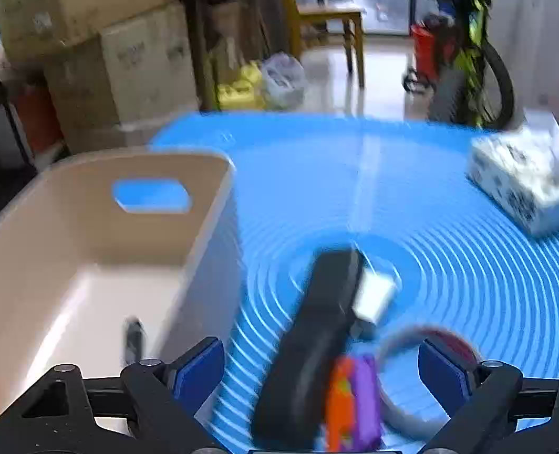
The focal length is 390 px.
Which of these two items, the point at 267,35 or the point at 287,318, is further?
the point at 267,35

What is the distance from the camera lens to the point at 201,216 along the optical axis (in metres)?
0.339

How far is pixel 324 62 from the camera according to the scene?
7.995 ft

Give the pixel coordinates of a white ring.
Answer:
(409, 410)

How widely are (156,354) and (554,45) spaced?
1475 millimetres

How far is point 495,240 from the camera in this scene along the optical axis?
357 millimetres

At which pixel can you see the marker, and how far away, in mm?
[134,341], 299 mm

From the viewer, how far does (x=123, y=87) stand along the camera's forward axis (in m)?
0.897

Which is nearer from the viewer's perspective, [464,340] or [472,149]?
[464,340]

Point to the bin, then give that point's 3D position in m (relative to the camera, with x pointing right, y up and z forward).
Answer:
(66, 264), at (-0.215, -0.033, 0.352)

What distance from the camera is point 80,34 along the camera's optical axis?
726mm

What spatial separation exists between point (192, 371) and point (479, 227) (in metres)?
0.360

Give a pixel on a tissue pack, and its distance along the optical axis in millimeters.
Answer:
(529, 179), 347 millimeters

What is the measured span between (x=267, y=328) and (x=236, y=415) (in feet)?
0.261

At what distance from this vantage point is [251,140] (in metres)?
0.569

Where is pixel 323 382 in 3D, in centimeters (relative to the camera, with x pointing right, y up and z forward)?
(2.7, -10.0, 23.9)

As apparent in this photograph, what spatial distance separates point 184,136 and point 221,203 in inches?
15.72

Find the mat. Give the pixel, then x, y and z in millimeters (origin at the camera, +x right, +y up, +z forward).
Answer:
[513,284], at (211, -50, 310)

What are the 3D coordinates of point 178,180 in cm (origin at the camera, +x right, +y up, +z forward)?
(-8.7, 4.0, 32.7)

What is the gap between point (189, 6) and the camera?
1.097m

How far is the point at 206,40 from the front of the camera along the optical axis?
123.2cm

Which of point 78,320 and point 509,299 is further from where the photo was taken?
point 78,320
